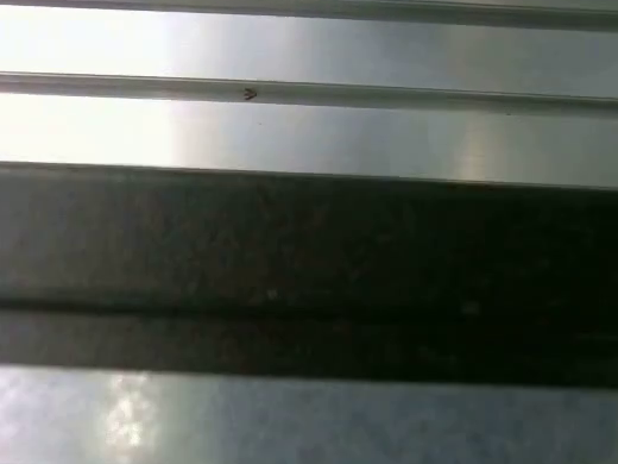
In this image, the depth of the spot at pixel 133,0 is roughly 21.0 cm.
From where the picture was taken, the spot at pixel 395,98 is about 21.3 cm away.
From where the picture was taken, the spot at pixel 26,89 is about 20.6 cm away.
Between the spot at pixel 487,43 and the spot at pixel 506,0, the distance is 2.1 cm.
From where the picture was taken, the spot at pixel 506,0 is about 21.6 cm away.
